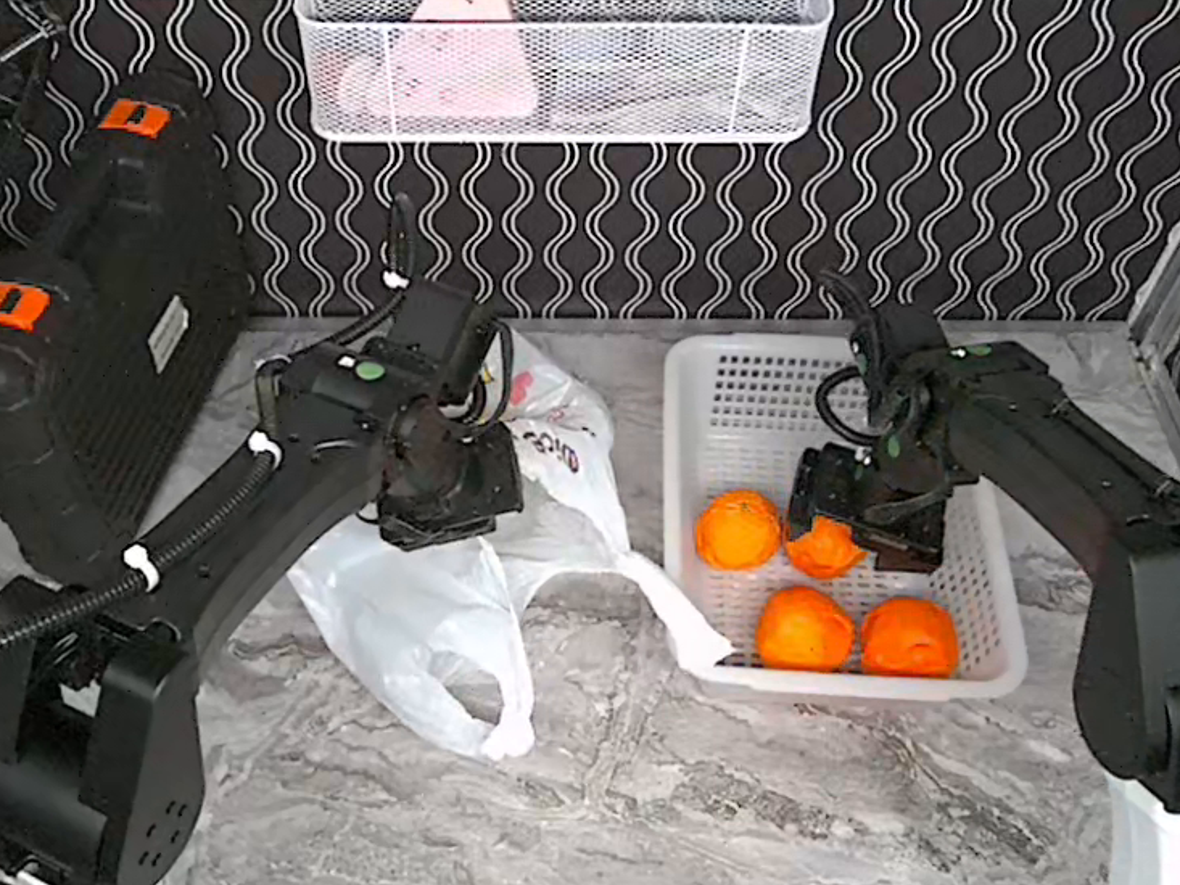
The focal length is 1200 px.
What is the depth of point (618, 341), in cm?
121.9
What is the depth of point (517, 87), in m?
0.90
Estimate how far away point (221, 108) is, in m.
1.07
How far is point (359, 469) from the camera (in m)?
0.63
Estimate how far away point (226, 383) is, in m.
1.18
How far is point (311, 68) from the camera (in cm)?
90.8
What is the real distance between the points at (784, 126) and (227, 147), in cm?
51.2
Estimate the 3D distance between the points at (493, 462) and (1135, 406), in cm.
71.9
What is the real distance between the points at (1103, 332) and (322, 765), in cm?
90.0
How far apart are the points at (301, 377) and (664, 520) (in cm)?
39.2
